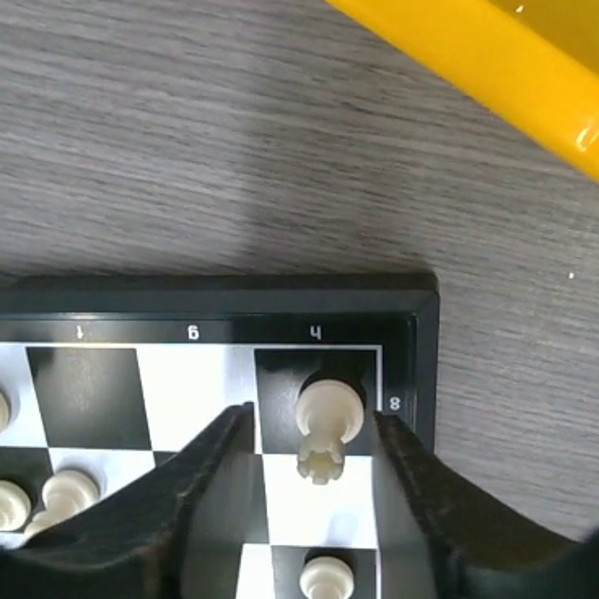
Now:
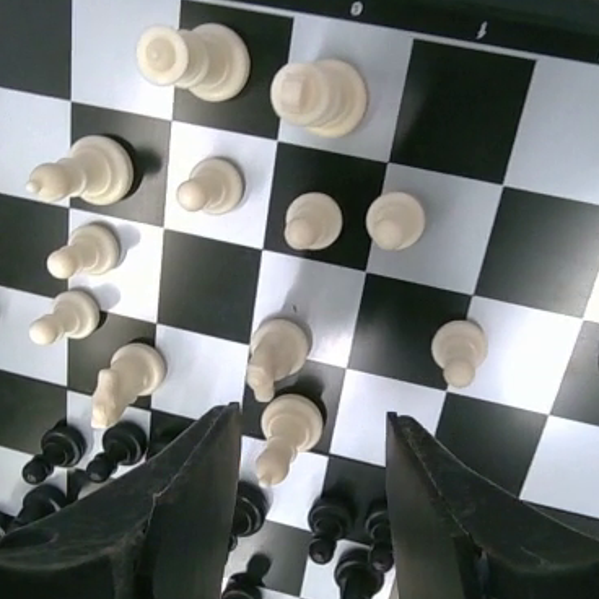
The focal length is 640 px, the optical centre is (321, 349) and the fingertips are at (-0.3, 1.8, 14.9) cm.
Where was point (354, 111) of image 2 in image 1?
[0, 411]
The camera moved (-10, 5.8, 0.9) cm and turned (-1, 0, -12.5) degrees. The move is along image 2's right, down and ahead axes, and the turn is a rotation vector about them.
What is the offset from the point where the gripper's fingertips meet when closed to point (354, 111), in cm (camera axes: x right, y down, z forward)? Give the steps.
Same point in image 1: (0, 411)
Lens distortion: small
Corrected for the turn = (0, 411) rotated by (1, 0, 12.5) degrees = (-4, 329)
Disparity in x = -4 − 354 = -358 px
Pixels from centre = -4 − 321 = -325 px
Depth = (focal length × move right − pixels from centre × move ahead) / disparity = (640 × (-10) − (-325) × 0.9) / (-358) = (-6400 − (-292.5)) / (-358) = -6107.5 / (-358) = 17.1 cm
Right of the camera = (x − centre x) × depth / focal length = (354 − 321) × 17.1 / 640 = 0.9 cm
Down from the camera = (y − centre y) × depth / focal length = (111 − 349) × 17.1 / 640 = -6.4 cm
Offset = (right, down, depth) − fingertips = (0.9, -6.4, 17.1) − (-0.3, 1.8, 14.9) = (1.2, -8.2, 2.2) cm
Is that point where the fingertips would close? no
